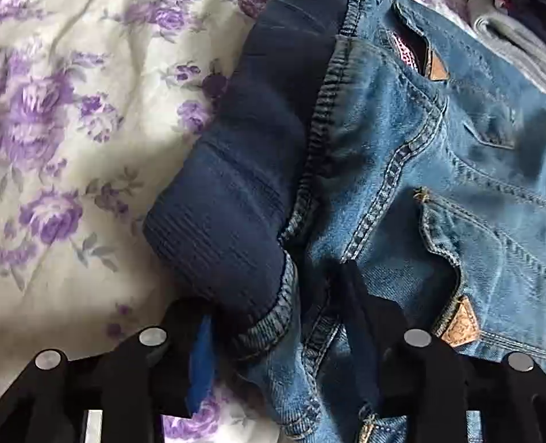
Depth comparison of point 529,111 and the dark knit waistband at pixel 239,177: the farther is point 529,111.
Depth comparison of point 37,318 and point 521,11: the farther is point 521,11.
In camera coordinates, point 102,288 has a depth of 9.5 cm.
